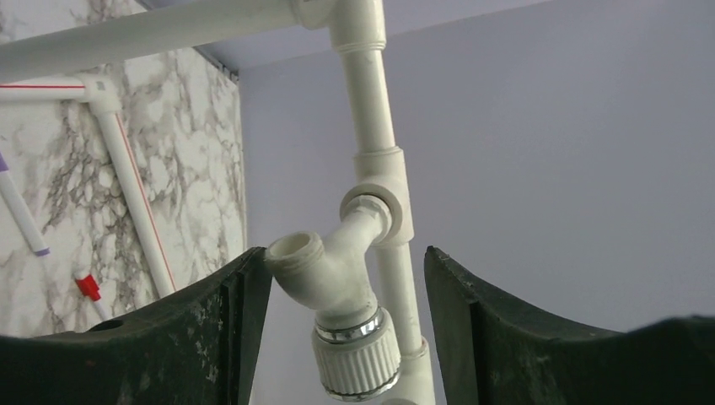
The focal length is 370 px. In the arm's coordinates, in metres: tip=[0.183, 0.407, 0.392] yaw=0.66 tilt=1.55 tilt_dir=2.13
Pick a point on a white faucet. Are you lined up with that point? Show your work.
White faucet: pixel (337, 287)
Where the gripper would land if lowered straight down: (347, 251)
Error right in the image ~ -0.003 m
Error up in the image ~ -0.017 m
Image right, in the arm's axes = (cos(yaw), sin(yaw)) = (cos(0.66), sin(0.66)) = (0.790, 0.613)
Image up, in the arm's axes = (-sin(yaw), cos(yaw)) = (-0.613, 0.790)
Move = error right * image right + error up * image up = -0.003 * (0.790, 0.613) + (-0.017) * (-0.613, 0.790) = (0.008, -0.015) m
New position = tip + move = (0.183, 0.407) + (0.008, -0.015) = (0.191, 0.392) m
Distance to move = sqrt(0.008**2 + (-0.015)**2) = 0.017 m
Lined up (within 0.02 m)? 0.017 < 0.02, so yes
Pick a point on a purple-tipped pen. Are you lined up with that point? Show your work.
Purple-tipped pen: pixel (24, 224)
Where the gripper would land if lowered straight down: (347, 251)
Error right in the image ~ 0.101 m (as if seen from straight overhead; perspective puts the point's pixel left of the landing spot)
Error up in the image ~ 0.123 m
Image right, in the arm's axes = (cos(yaw), sin(yaw)) = (cos(0.66), sin(0.66)) = (0.790, 0.613)
Image up, in the arm's axes = (-sin(yaw), cos(yaw)) = (-0.613, 0.790)
Move = error right * image right + error up * image up = 0.101 * (0.790, 0.613) + 0.123 * (-0.613, 0.790) = (0.004, 0.159) m
New position = tip + move = (0.183, 0.407) + (0.004, 0.159) = (0.187, 0.566) m
Distance to move = sqrt(0.004**2 + 0.159**2) = 0.159 m
Lined up (within 0.02 m)? 0.159 >= 0.02, so no
